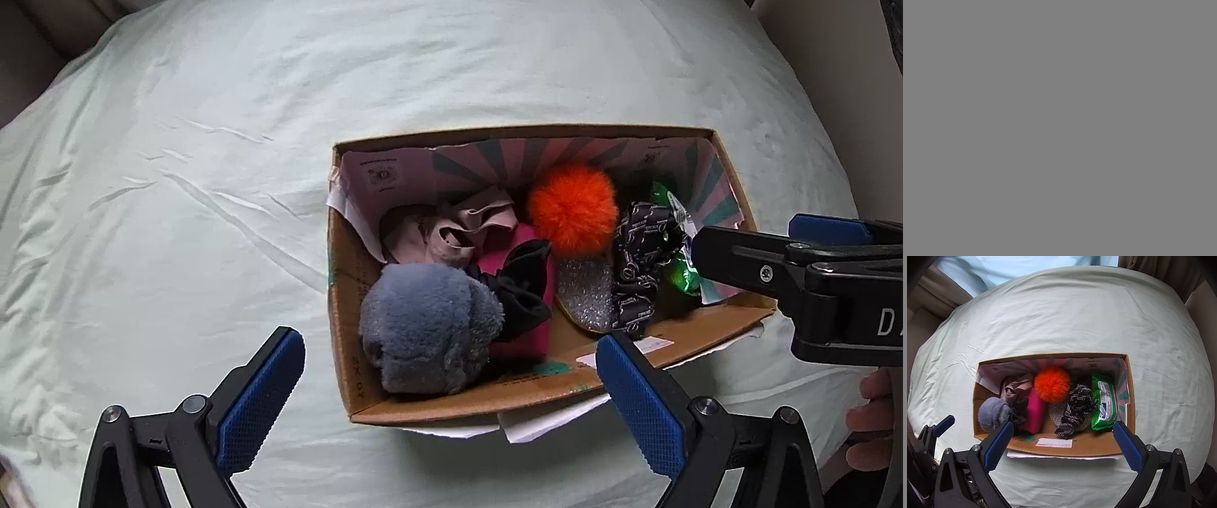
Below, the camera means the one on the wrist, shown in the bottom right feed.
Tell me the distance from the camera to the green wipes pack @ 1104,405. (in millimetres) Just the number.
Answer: 201
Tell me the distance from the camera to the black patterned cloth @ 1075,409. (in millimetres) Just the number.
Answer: 209
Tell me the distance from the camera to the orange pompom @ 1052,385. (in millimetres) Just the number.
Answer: 202
